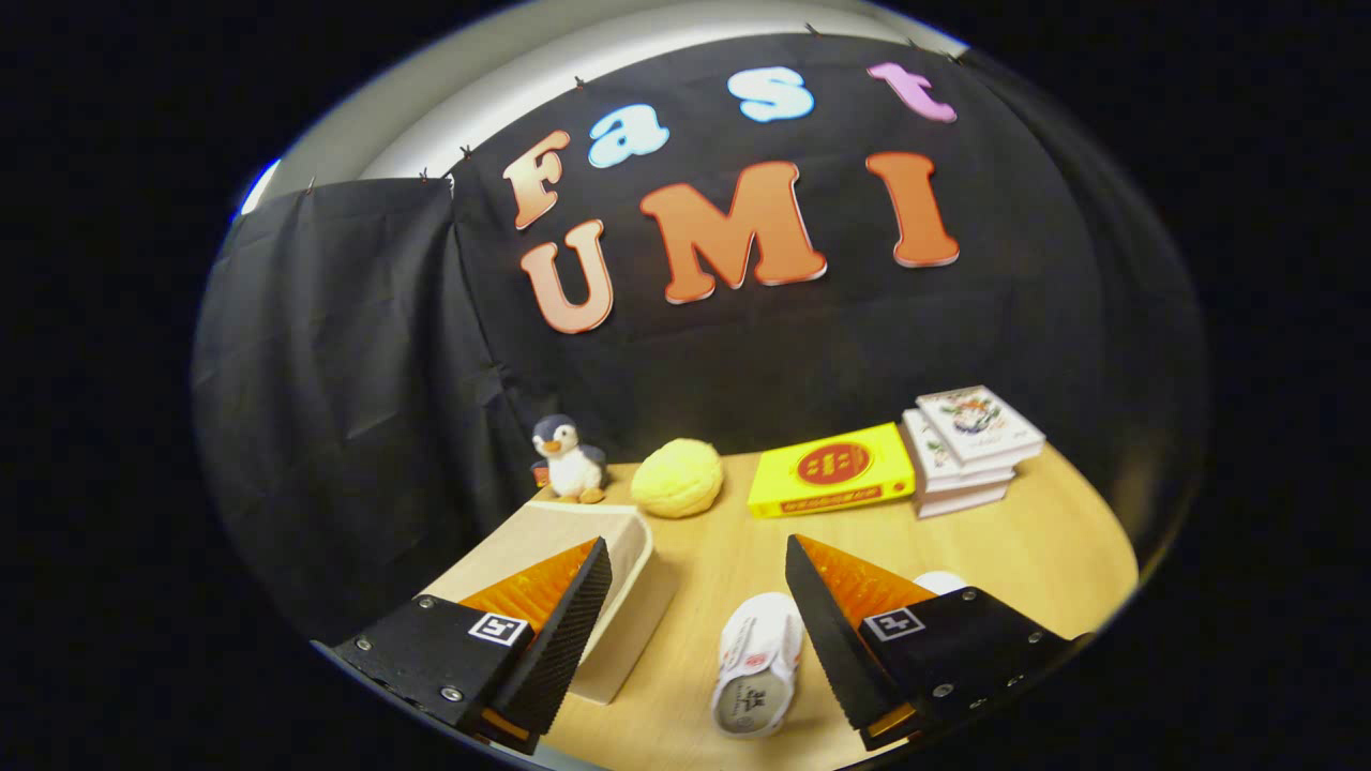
How far does the yellow bun-shaped cushion at (678, 480) lie from the point of view of this shot? About 22.1 inches.
How much is the width of the yellow bun-shaped cushion at (678, 480)? About 5.8 inches.
